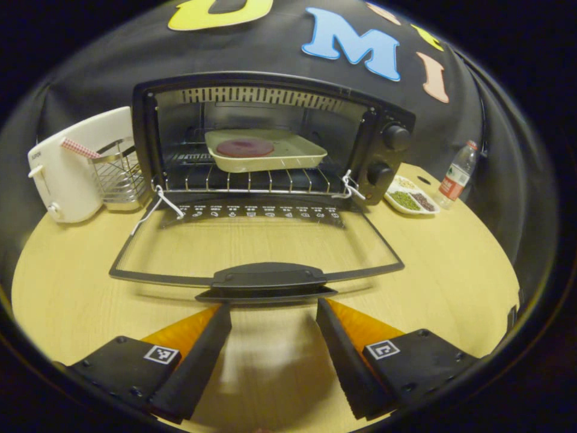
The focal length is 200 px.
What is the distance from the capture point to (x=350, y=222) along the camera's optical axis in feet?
0.960

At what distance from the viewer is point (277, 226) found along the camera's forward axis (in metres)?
0.260

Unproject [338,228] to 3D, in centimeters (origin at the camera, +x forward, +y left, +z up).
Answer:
(27.6, -7.3, -2.0)

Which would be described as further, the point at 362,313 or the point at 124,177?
the point at 124,177

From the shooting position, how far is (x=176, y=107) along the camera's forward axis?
0.199 m

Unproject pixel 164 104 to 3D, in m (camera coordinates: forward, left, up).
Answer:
(0.159, 0.144, 0.158)

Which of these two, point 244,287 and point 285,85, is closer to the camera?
point 244,287

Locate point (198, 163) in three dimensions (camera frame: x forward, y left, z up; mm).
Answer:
(276, 144, 100)

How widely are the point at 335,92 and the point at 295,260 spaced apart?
22.2 cm

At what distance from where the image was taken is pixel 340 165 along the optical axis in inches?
11.05

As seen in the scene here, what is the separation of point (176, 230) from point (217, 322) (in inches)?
6.62

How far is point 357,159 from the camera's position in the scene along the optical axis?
9.66 inches

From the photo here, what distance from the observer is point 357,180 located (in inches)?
10.42

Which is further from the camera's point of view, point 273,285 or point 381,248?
point 381,248

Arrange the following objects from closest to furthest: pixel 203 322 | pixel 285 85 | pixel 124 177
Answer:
pixel 203 322 → pixel 285 85 → pixel 124 177

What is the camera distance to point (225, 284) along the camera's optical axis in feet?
0.430

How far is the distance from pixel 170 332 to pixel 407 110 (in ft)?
1.150

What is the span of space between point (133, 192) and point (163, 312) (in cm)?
20.5

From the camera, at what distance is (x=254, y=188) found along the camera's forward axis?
9.98 inches

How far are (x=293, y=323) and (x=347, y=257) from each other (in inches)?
4.65

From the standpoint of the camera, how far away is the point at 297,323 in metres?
0.152

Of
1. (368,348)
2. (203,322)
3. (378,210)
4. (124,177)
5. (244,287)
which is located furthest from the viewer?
(378,210)

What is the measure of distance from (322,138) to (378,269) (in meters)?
0.283
